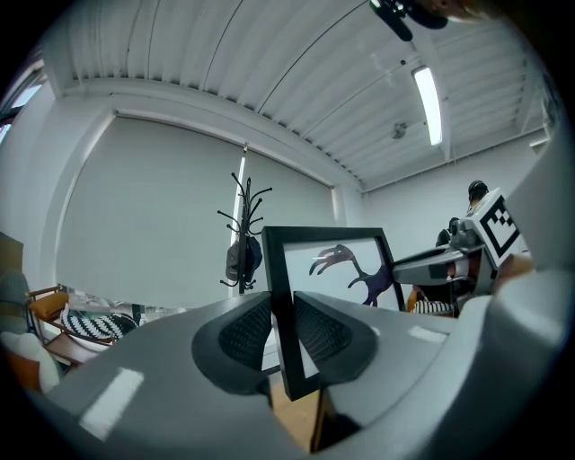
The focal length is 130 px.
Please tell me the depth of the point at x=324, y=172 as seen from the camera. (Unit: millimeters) 2099 millimeters
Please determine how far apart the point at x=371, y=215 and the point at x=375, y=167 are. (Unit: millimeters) 1005 millimeters
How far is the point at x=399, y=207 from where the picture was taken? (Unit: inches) 86.1 inches
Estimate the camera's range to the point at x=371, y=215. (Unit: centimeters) 265.2 centimeters
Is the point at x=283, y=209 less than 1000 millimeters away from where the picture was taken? no
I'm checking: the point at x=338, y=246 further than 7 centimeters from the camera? yes
